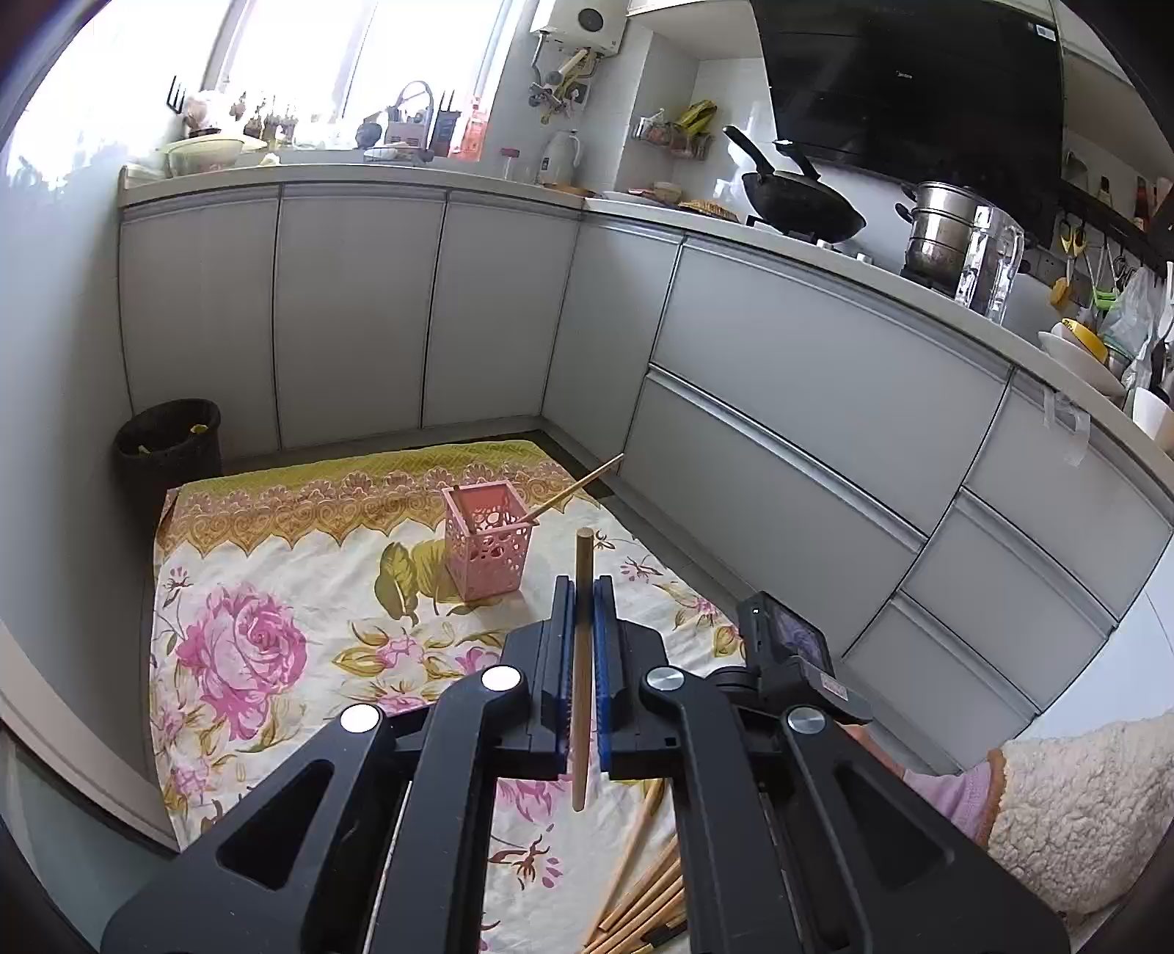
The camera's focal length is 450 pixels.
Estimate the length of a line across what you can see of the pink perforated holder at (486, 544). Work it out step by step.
Actual size ~ 12.1 cm
Edges: (481, 484), (496, 594)
Size in pixels = sqrt((496 - 481)**2 + (594 - 484)**2) = 111 px
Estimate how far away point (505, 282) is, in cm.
112.4
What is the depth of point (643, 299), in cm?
103.3
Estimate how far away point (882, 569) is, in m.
0.69
